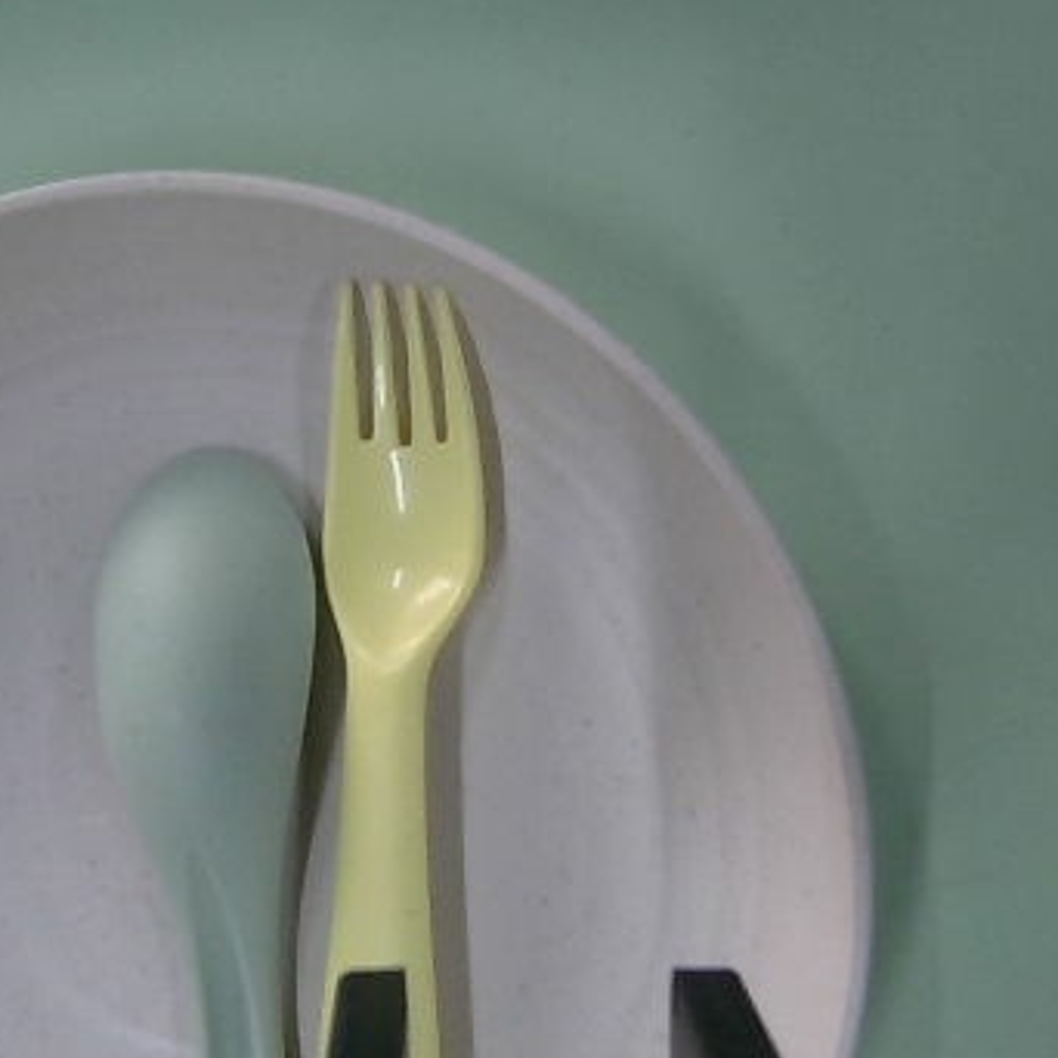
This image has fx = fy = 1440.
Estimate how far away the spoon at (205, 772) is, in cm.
23.3
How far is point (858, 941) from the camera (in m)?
0.194
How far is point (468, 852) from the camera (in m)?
0.222
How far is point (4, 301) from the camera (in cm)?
21.5
